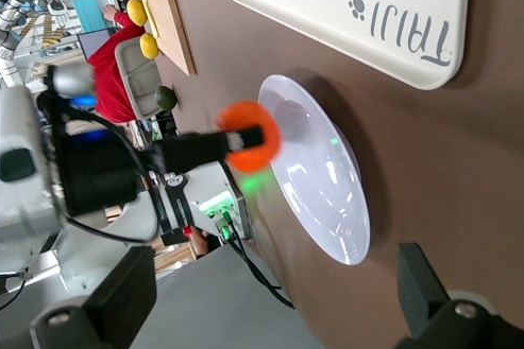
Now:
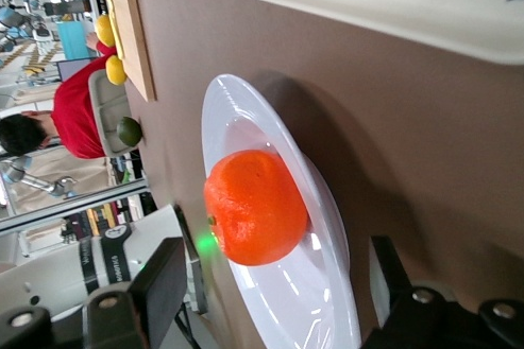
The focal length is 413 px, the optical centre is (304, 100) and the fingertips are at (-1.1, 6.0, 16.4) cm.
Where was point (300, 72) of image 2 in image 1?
[325, 73]
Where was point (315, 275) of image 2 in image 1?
[340, 188]
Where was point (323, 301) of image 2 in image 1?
[347, 202]
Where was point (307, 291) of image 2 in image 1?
[336, 199]
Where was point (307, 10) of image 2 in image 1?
[329, 46]
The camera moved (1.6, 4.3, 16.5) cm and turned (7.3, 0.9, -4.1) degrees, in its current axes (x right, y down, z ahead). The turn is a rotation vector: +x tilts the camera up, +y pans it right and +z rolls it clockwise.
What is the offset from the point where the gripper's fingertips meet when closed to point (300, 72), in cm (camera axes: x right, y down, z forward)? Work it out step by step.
In image 1: (325, 73)
Lens distortion: small
With the camera's turn undone = (325, 73) rotated by (-7.3, -0.9, 4.1) degrees = (318, 127)
Shift in y = 127 − 72 = 55 px
Pixels from centre = 127 − 100 = 27 px
Depth = (focal length × move down − pixels from centre × move ahead) ÷ shift = (413 × 4.3 − 27 × 16.5) ÷ 55 = (1775.9 − 445.5) ÷ 55 = 1330.4 ÷ 55 = 24.2 cm
Right of the camera = (x − centre x) × depth ÷ focal length = (300 − 304) × 24.2 ÷ 413 = -0.2 cm
Down from the camera = (y − centre y) × depth ÷ focal length = (72 − 100) × 24.2 ÷ 413 = -1.6 cm
From the fingertips = (right, down, depth) − fingertips = (-0.2, -1.6, 24.2) − (-1.1, 6.0, 16.4) = (0.9, -7.6, 7.8) cm
Would the fingertips close on that exact spot? no
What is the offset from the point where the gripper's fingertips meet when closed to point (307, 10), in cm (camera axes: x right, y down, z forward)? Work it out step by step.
In image 1: (329, 46)
Lens distortion: small
With the camera's turn undone = (329, 46) rotated by (-7.3, -0.9, 4.1) degrees = (324, 101)
Shift in y = 101 − 10 = 91 px
Pixels from centre = 101 − 100 = 1 px
Depth = (focal length × move down − pixels from centre × move ahead) ÷ shift = (413 × 4.3 − 1 × 16.5) ÷ 91 = (1775.9 − 16.5) ÷ 91 = 1759.4 ÷ 91 = 19.3 cm
Right of the camera = (x − centre x) × depth ÷ focal length = (307 − 304) × 19.3 ÷ 413 = 0.1 cm
Down from the camera = (y − centre y) × depth ÷ focal length = (10 − 100) × 19.3 ÷ 413 = -4.2 cm
From the fingertips = (right, down, depth) − fingertips = (0.1, -4.2, 19.3) − (-1.1, 6.0, 16.4) = (1.2, -10.2, 2.9) cm
Would the fingertips close on that exact spot? no
